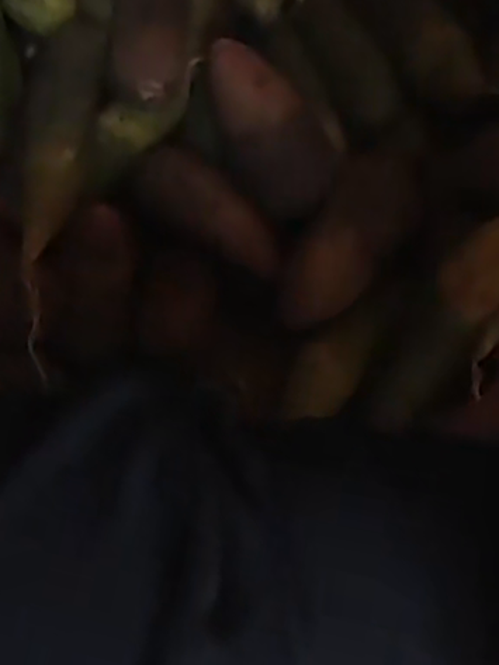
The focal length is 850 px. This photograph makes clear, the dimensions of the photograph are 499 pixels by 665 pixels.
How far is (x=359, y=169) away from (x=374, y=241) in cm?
6.0

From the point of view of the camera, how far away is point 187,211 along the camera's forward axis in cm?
71.9

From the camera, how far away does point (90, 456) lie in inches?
10.58

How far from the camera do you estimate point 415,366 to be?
0.716 metres

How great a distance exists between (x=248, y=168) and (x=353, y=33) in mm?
190

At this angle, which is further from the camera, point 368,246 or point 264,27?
point 264,27

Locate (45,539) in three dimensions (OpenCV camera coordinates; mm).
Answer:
(-62, 63, 252)

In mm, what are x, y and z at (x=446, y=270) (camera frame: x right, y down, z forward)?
(159, -49, 710)

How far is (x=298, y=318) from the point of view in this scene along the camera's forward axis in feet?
2.403

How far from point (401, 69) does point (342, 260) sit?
0.594 feet

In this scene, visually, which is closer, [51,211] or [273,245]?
[51,211]

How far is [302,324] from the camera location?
73.2 centimetres

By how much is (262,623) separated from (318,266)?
1.630ft

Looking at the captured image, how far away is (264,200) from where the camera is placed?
73.1cm

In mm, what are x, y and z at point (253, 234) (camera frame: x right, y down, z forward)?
(3, -83, 734)

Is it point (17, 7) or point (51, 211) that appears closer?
point (51, 211)

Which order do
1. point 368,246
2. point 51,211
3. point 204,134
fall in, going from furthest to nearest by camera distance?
point 204,134 → point 368,246 → point 51,211

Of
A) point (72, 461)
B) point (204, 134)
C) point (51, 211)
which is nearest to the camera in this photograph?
point (72, 461)

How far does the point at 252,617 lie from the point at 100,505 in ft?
0.192

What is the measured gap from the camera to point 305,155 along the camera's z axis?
2.335 ft

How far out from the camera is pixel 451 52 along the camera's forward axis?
29.46 inches

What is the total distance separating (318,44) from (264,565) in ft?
2.097

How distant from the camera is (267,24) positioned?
2.628 feet
